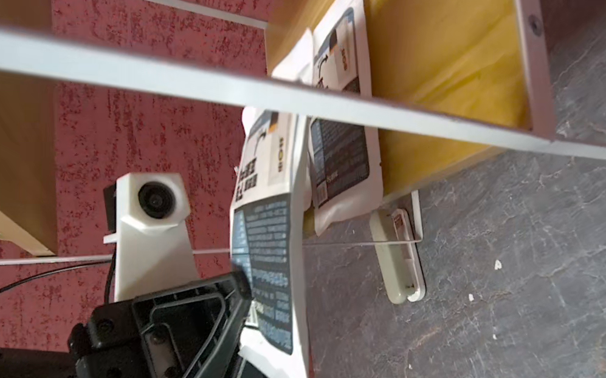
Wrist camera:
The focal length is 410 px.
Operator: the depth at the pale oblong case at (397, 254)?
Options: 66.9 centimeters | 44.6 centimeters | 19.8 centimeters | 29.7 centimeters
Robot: 44.6 centimeters
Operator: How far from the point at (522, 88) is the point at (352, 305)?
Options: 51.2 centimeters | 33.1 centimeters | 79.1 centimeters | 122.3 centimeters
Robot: 51.2 centimeters
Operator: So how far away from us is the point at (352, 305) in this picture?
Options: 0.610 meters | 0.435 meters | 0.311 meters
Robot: 0.610 meters
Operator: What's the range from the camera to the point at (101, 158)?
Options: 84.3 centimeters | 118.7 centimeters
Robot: 84.3 centimeters
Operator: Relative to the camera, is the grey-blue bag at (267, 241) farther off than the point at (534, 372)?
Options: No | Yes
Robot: No
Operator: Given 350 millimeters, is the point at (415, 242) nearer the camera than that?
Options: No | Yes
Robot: No
